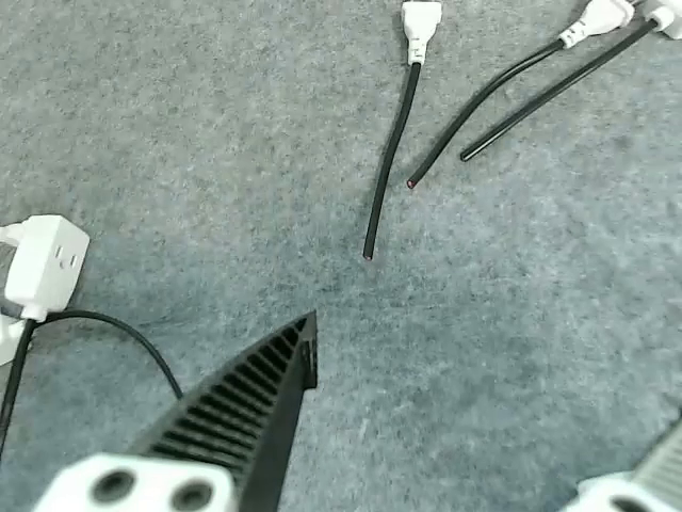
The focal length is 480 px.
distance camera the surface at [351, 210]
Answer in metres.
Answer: 0.263
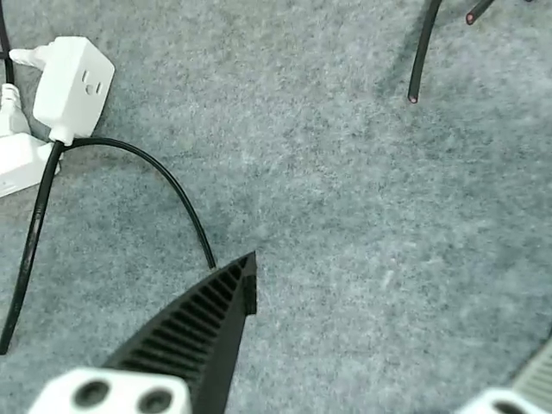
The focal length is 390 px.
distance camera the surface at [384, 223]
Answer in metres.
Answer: 0.183
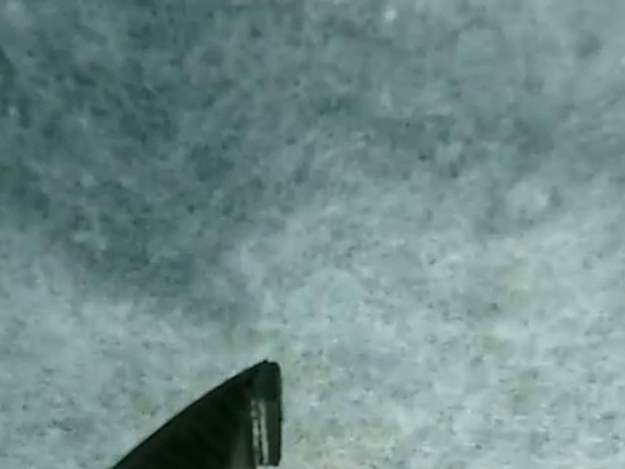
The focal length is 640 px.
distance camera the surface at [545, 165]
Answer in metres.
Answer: 0.113
